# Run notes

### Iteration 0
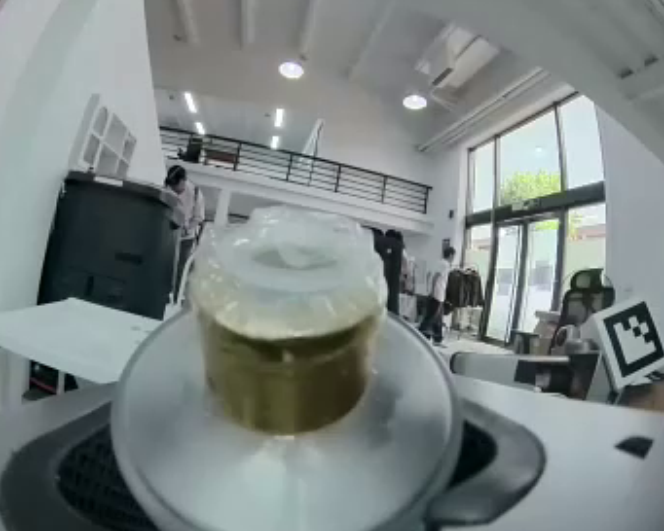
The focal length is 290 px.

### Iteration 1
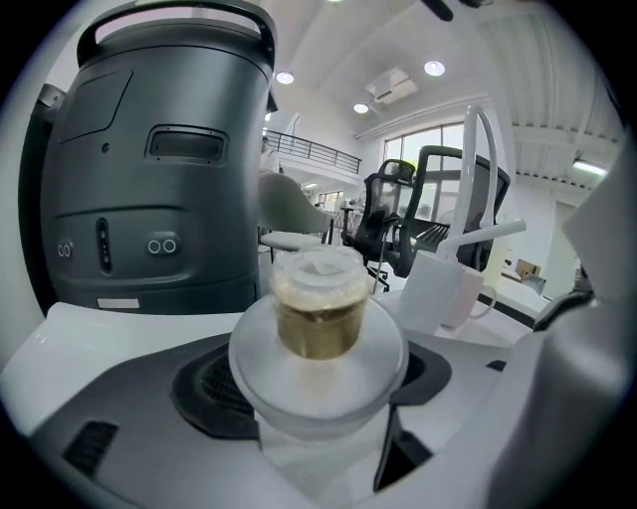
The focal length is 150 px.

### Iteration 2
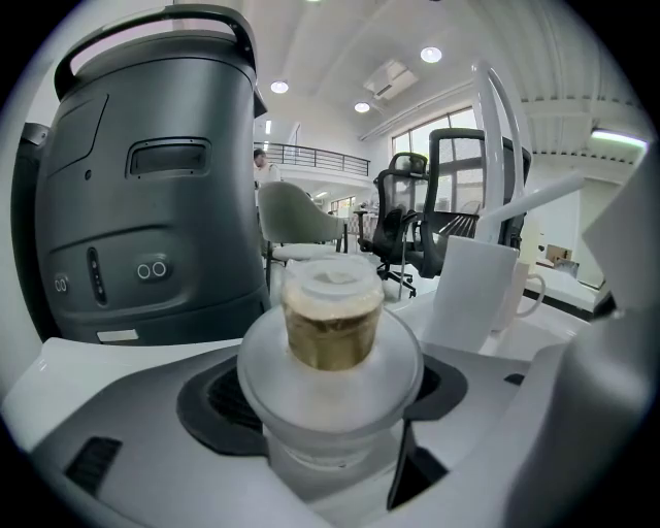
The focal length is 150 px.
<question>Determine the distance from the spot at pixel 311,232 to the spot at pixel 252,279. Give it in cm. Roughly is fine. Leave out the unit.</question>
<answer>43</answer>
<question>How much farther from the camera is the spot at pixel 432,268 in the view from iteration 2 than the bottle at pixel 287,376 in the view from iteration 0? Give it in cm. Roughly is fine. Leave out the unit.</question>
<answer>50</answer>
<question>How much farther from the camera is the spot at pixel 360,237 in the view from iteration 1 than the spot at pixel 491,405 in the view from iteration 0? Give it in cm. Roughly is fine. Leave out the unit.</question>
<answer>109</answer>
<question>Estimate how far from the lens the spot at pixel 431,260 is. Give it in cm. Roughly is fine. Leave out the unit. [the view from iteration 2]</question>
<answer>56</answer>
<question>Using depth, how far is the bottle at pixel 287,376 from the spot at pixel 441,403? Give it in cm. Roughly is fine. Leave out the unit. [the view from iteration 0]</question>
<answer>5</answer>
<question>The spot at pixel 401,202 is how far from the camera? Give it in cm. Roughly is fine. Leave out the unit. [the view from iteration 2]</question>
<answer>96</answer>
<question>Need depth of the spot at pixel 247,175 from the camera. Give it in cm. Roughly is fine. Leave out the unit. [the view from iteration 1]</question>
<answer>24</answer>
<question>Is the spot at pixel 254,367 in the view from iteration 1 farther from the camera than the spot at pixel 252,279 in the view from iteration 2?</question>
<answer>no</answer>
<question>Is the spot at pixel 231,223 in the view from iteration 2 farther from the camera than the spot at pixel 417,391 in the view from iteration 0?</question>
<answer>yes</answer>
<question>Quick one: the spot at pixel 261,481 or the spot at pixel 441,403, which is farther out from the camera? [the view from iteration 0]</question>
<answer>spot at pixel 441,403</answer>
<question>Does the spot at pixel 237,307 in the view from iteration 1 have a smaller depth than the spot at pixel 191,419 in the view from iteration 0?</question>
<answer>no</answer>
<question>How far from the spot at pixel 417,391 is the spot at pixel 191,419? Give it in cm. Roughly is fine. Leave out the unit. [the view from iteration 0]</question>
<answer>6</answer>
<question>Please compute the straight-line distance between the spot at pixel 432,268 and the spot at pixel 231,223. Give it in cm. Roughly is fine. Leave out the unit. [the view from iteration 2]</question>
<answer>67</answer>
